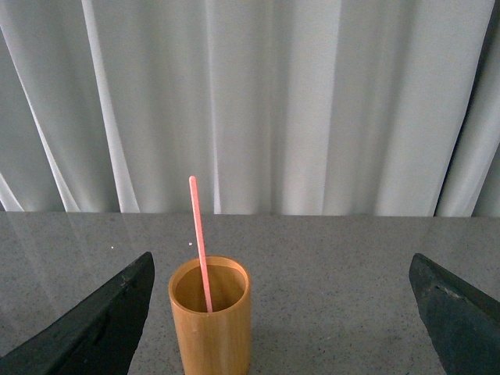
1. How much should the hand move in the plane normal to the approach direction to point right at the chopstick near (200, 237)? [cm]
6.1 to the left / 13.7 down
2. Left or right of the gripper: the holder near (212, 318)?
left
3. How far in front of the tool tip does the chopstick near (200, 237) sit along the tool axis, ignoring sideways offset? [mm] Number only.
183
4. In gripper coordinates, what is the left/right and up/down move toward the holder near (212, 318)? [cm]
4.3 to the left / 16.8 down
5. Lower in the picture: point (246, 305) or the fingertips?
point (246, 305)
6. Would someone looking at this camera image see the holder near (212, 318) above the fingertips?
no
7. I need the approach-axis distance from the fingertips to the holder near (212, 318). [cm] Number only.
10.8
